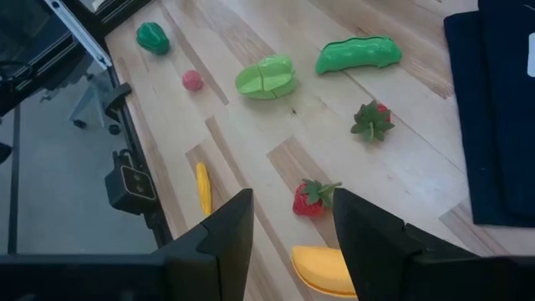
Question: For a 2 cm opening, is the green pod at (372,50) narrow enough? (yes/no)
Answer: no

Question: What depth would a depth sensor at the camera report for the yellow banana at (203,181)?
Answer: roughly 31.5 cm

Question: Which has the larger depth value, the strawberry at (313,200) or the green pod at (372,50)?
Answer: the green pod

